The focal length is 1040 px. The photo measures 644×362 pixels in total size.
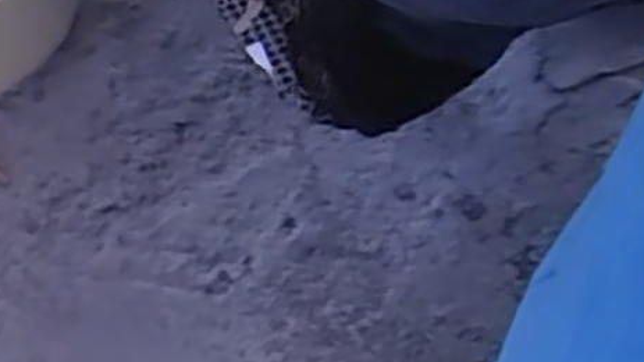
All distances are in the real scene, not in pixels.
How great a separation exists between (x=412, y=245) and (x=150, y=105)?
0.261 ft

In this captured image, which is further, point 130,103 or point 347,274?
point 130,103

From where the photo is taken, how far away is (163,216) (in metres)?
0.25

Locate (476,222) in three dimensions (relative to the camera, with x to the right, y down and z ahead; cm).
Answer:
(3.5, 0.9, 24.0)

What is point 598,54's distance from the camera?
269 millimetres

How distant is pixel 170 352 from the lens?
0.23 m

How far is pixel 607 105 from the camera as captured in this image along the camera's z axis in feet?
0.85

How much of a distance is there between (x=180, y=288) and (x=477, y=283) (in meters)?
0.07

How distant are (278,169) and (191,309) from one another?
0.04 m

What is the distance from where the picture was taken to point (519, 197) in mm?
243

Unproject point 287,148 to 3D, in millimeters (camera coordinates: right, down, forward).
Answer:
(-9, -8, 260)

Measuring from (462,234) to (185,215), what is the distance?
65mm

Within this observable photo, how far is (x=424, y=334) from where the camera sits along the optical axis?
0.735 ft

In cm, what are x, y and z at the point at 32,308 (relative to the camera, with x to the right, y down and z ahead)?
(-6.5, 2.8, 23.5)

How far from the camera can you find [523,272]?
23.2cm

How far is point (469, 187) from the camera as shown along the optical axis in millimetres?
247

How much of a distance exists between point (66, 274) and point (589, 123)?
0.13 meters

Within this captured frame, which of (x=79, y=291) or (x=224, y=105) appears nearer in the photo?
(x=79, y=291)

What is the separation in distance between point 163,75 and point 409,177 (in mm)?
73

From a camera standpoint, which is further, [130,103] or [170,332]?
[130,103]

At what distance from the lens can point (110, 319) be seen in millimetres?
231
